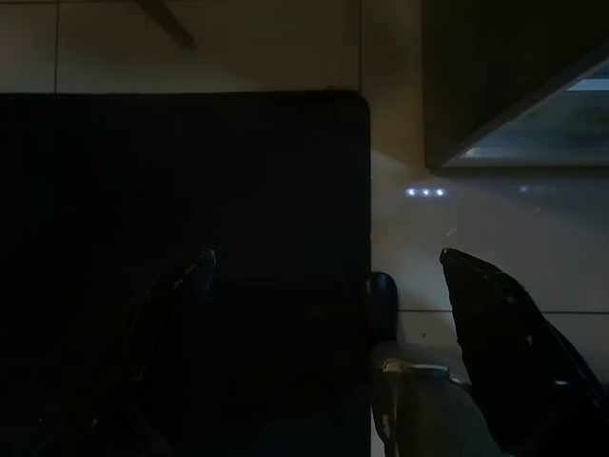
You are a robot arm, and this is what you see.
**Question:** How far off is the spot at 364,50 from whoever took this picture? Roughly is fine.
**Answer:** 66 cm

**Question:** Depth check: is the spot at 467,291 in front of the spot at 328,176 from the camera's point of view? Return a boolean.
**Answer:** True

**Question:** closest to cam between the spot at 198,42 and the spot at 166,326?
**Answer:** The spot at 166,326

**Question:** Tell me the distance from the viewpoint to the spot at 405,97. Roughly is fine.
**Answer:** 65 cm

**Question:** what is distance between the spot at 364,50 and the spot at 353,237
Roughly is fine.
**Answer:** 32 cm

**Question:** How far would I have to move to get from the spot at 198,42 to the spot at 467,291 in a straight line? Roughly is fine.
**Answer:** 72 cm

